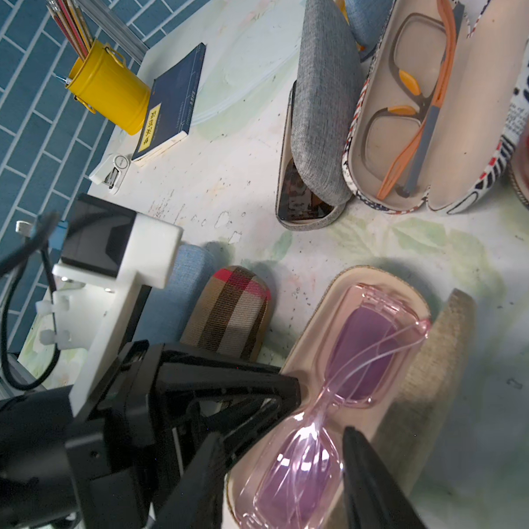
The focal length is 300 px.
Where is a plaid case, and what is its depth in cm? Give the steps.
Position in the image: (229, 318)
Opposite edges: (198, 300), (268, 323)
Size in pixels = √((268 - 198)² + (323 - 300)²) = 74 px
Actual size ≈ 5.8 cm
Distance from the camera = focal length · actual size / size in pixels = 300 · 5.8 / 74 = 23.5 cm
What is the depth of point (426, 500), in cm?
15.0
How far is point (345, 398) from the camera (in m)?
0.162
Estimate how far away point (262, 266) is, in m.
0.268
